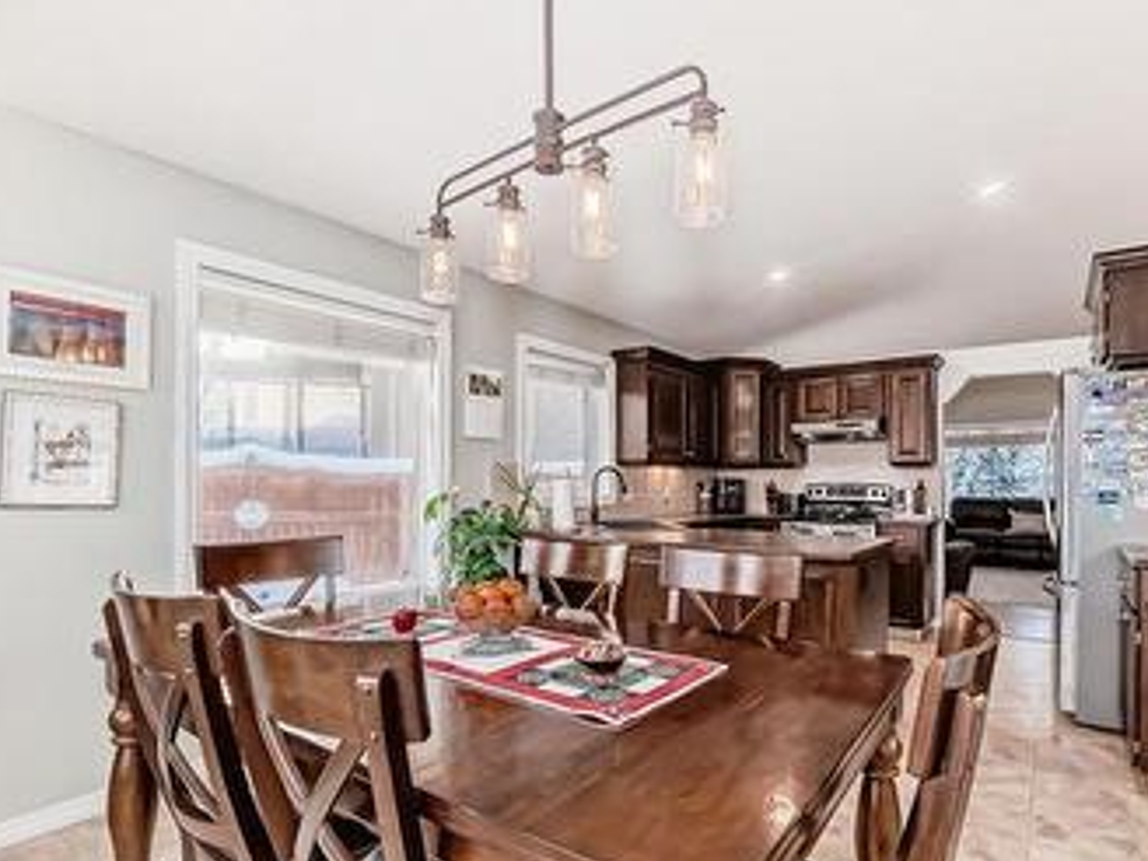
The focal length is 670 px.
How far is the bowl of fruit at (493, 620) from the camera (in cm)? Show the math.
Edges: (453, 610), (534, 610)
Real span ≈ 21.3 cm
Apparent span = 534 − 453 = 81 px
Distance from the camera = focal length × real span / apparent span = 670 × 21.3 / 81 = 176.2 cm
